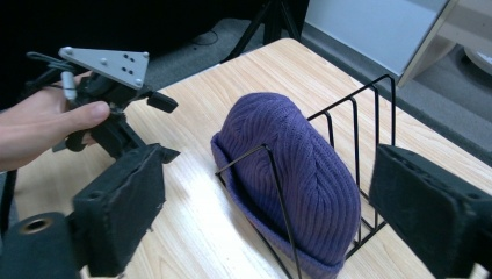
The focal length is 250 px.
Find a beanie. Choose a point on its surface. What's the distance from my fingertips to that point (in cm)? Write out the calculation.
Where the fingertips would meet: pixel (265, 154), depth ≈ 11.2 cm
Beanie: pixel (290, 174), depth ≈ 21.9 cm
Forward = object depth − fingertip depth = 21.9 − 11.2 = 10.7 cm
Right of the fingertips ≈ 3.0 cm
Down from the fingertips ≈ 2.4 cm
Straight-line distance = √(forward² + right² + down²) = √(10.7² + 3.0² + 2.4²) = 11.4 cm
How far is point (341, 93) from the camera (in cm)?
48.9
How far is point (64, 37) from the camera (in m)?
1.12
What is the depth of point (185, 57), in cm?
158.1
